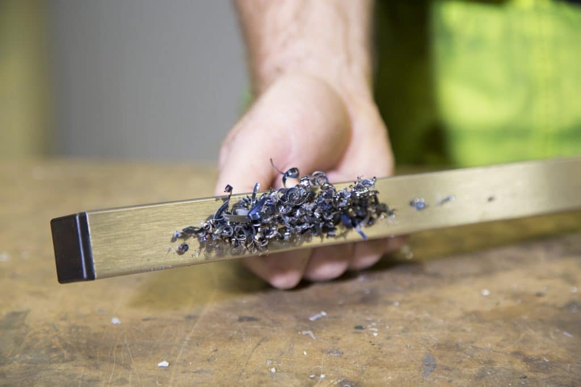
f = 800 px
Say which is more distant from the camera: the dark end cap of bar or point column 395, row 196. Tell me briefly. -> Point column 395, row 196, I'd say.
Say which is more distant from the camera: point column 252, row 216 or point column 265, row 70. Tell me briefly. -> Point column 265, row 70, I'd say.
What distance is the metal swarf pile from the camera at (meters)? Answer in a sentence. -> The camera is 0.380 m from the metal swarf pile.
